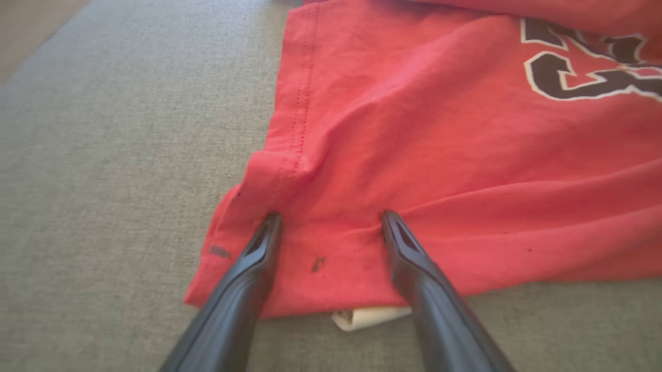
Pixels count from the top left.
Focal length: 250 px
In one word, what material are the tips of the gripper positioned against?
Fabric
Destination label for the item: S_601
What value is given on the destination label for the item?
S_601
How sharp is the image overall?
The image is somewhat soft and blurred, particularly toward its edges.
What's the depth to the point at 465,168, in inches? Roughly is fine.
4 inches
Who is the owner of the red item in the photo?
The owner of the red item cannot be determined from the photo.
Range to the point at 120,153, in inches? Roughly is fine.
5 inches
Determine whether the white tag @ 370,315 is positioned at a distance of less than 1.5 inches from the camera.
no
